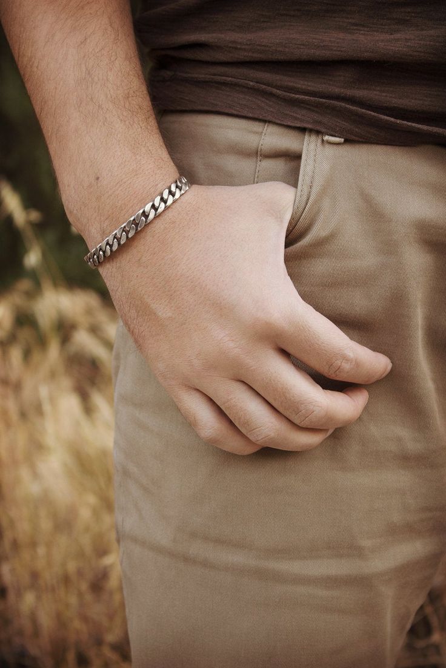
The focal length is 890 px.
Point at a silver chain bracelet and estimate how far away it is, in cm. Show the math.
Pixel: (137, 222)
Edge pixels: (88, 263), (186, 180)
Size in the image = sqrt((186 - 88)^2 + (263 - 180)^2) = 128 px
Physical size ≈ 6.5 cm
Depth = focal length * physical size / size in the image = 890 * 6.5 / 128 = 45.2 cm
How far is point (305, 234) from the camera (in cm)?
46.2
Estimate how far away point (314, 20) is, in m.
0.457
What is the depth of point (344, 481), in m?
0.478
